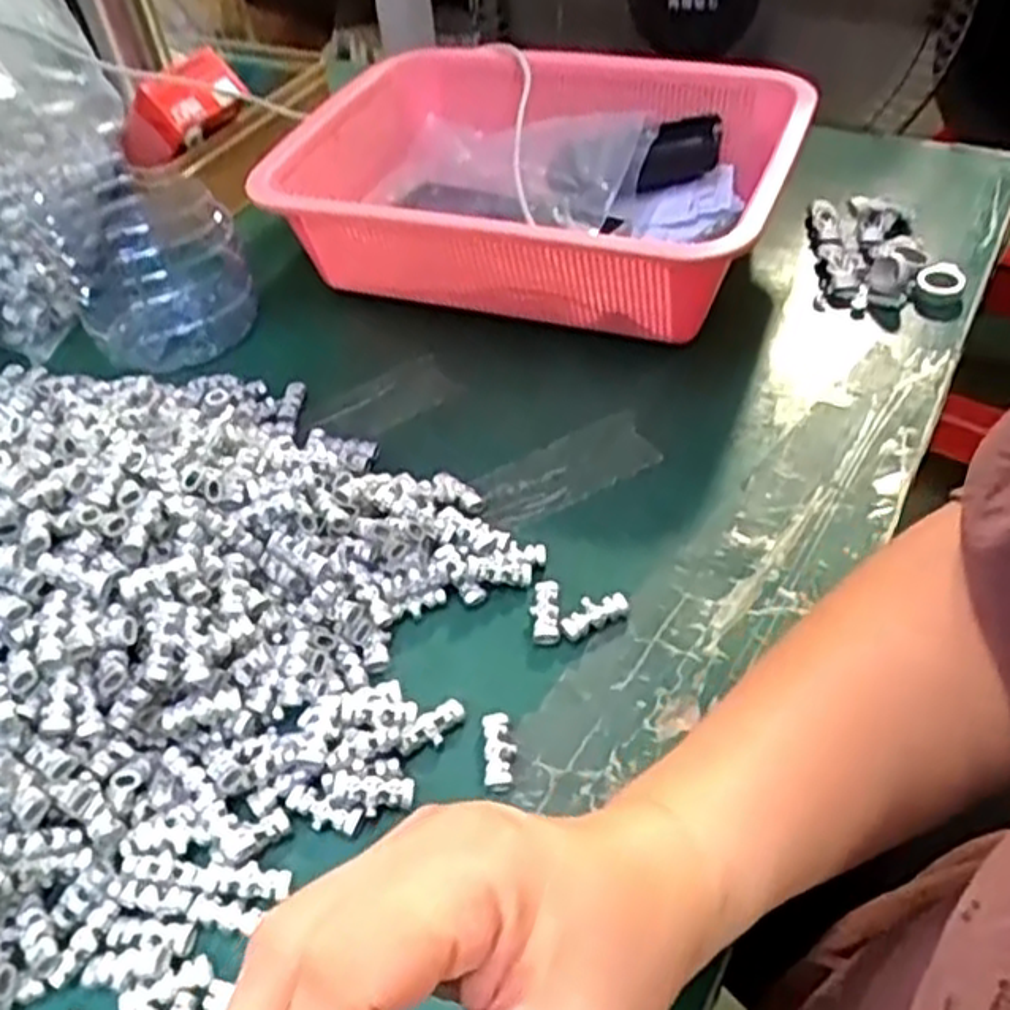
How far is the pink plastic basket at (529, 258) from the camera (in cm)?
59.7
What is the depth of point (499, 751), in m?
0.368
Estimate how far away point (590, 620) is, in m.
0.412
